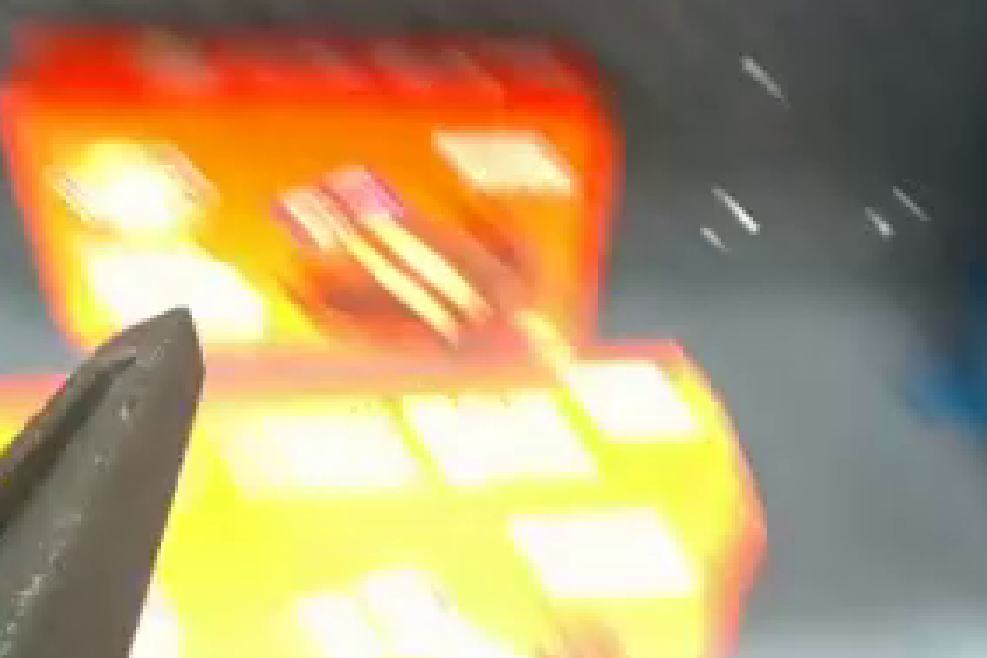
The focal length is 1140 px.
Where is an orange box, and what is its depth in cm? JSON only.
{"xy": [348, 194], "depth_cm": 38.5}
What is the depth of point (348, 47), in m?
0.388
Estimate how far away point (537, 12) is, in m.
0.391
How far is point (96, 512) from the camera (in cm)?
9.5
